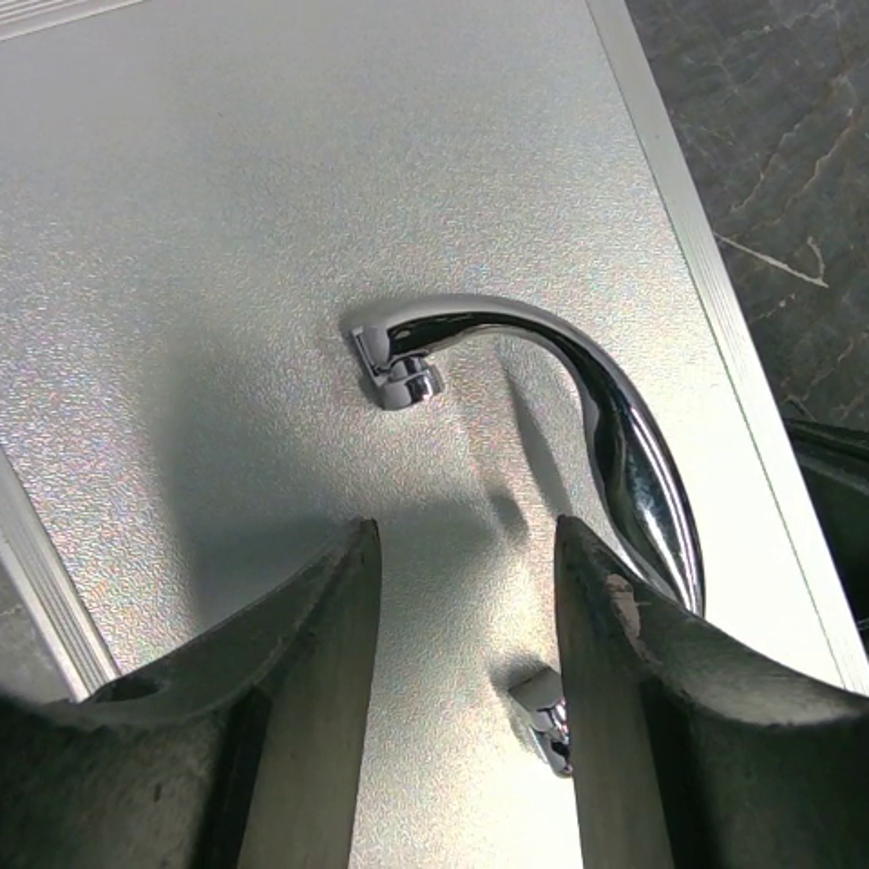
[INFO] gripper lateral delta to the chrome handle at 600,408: 2.6 cm right
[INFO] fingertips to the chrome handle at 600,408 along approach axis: 1.7 cm
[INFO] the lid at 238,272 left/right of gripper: left
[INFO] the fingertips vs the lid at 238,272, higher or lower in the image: lower
